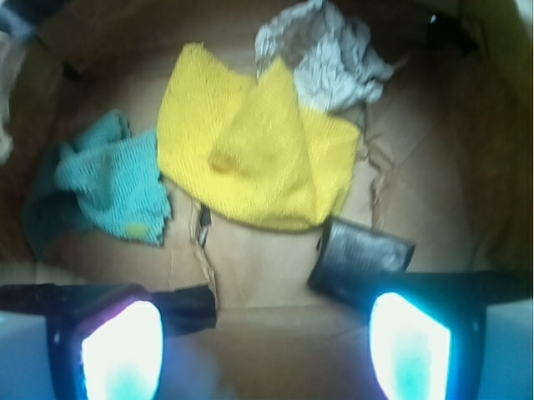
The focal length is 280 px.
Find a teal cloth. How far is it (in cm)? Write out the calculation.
Location: (97, 179)
Edge pixels: (32, 190), (159, 175)
Span in the image = sqrt((159 - 32)^2 + (190 - 175)^2) = 128 px
True span ≈ 7.2 cm
Distance from the camera = focal length * true span / span in the image = 280 * 7.2 / 128 = 15.8 cm
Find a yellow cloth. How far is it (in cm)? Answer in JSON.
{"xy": [265, 160], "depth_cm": 13.1}
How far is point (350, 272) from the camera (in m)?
0.14
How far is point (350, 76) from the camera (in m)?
0.14
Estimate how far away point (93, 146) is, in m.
0.16
